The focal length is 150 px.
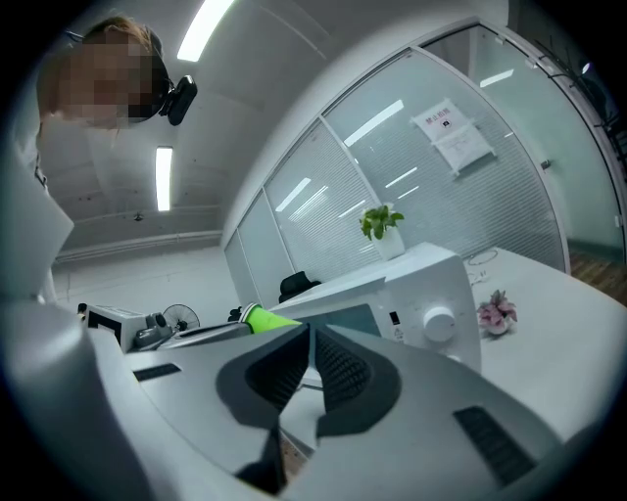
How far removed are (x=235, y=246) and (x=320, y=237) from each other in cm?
197.8

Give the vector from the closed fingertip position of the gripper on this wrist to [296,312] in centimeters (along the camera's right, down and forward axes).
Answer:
(-3.8, 8.3, 20.3)

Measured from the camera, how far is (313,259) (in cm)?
141.4

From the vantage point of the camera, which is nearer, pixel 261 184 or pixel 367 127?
pixel 367 127

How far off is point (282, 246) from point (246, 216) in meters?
0.98

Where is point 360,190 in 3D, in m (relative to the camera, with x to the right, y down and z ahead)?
(0.324, -0.456, 1.035)

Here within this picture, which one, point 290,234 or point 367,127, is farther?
point 290,234

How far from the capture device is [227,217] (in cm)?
261.0

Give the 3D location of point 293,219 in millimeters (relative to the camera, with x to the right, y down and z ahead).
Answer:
(-244, -328, 1509)

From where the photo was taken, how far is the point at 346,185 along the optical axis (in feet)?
3.60

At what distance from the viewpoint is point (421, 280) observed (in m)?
0.15

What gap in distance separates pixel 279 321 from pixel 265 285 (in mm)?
2027

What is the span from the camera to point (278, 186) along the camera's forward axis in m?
1.59

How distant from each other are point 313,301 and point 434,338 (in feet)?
0.68

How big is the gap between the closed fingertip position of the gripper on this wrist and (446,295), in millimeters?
154

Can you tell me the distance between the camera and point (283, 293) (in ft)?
4.76

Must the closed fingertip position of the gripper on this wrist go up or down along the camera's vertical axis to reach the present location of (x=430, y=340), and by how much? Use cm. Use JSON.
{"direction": "down", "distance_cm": 5.9}

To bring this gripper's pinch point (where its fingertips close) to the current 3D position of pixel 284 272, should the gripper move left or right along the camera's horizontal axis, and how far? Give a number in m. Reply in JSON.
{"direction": "left", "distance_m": 0.376}

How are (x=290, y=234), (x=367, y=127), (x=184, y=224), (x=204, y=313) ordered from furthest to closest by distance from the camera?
(x=184, y=224), (x=204, y=313), (x=290, y=234), (x=367, y=127)

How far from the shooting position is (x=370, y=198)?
1000mm

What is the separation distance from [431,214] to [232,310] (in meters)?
3.35

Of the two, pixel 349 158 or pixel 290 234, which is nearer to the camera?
pixel 349 158

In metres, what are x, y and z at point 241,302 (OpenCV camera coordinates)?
(-1.589, 1.096, 2.822)

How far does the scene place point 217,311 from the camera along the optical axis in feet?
8.41

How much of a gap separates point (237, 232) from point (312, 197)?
1743 mm

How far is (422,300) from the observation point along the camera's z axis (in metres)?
0.15

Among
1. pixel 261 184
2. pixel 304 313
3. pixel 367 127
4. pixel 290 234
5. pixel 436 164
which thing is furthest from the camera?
pixel 261 184
